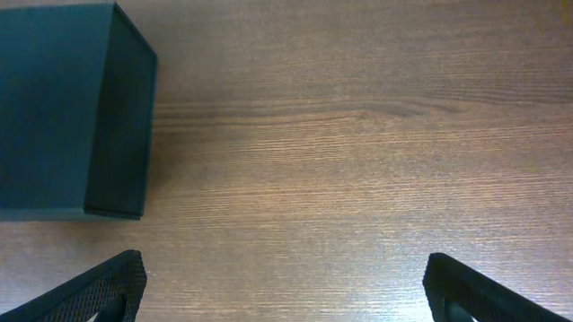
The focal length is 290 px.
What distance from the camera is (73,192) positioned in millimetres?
209

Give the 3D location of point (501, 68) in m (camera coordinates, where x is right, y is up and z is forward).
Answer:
(0.229, 0.098, 0.308)

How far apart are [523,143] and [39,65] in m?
0.45

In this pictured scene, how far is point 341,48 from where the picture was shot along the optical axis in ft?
1.06

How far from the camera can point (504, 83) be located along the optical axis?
11.97 inches

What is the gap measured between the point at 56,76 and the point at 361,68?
0.28 metres

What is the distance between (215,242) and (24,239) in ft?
0.64

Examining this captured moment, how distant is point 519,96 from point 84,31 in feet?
1.37

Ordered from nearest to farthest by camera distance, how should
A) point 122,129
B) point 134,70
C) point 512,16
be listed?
point 122,129 → point 134,70 → point 512,16

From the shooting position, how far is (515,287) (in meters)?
0.26

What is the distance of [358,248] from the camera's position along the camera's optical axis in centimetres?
27.0

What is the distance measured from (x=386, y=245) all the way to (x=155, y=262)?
0.716 ft

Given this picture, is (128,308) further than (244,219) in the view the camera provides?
No

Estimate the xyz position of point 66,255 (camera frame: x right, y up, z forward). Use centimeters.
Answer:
(-21.5, -9.2, 28.1)

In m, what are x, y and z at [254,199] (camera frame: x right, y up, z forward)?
(-0.031, -0.038, 0.286)

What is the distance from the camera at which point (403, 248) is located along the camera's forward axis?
269mm

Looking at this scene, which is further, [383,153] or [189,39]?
[189,39]

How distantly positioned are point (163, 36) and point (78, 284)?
1.101 feet

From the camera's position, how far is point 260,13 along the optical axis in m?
0.34

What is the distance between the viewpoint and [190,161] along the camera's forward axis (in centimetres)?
29.9

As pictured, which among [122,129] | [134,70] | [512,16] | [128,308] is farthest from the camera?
[512,16]

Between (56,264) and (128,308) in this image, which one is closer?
(128,308)

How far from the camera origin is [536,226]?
0.27 metres
